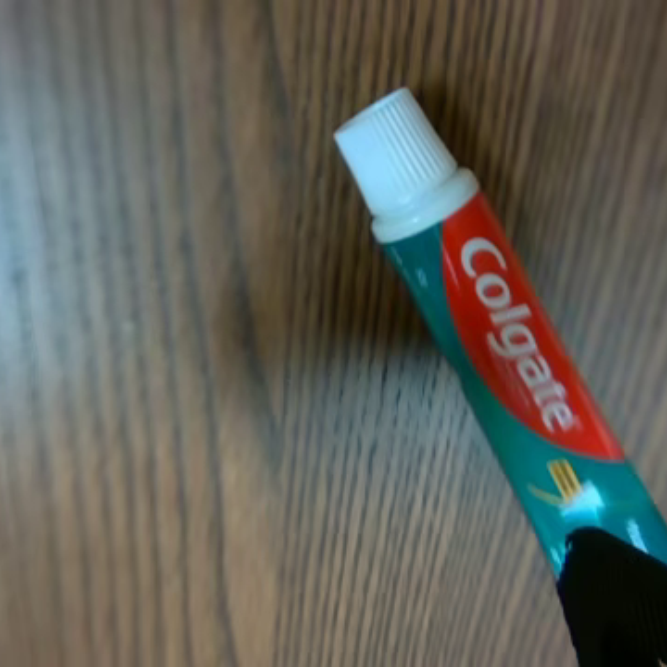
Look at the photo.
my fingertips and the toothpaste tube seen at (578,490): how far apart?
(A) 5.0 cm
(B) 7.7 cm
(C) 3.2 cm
B
